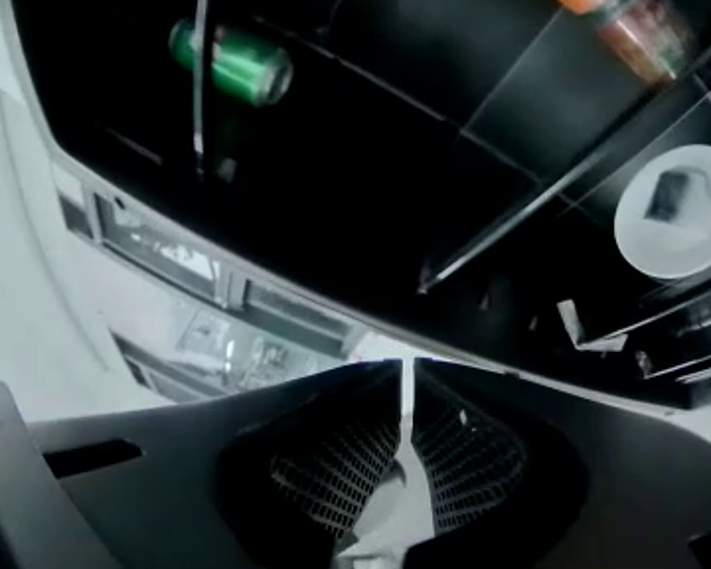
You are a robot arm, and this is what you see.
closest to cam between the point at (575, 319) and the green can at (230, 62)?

green can at (230, 62)

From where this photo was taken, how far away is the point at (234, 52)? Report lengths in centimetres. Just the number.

21

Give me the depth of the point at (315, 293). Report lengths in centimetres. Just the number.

24

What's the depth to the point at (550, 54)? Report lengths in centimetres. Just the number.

21

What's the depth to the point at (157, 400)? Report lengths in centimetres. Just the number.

323

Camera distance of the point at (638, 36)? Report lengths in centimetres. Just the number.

10

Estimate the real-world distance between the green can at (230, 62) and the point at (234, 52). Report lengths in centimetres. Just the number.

1

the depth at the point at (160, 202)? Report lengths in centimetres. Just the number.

21

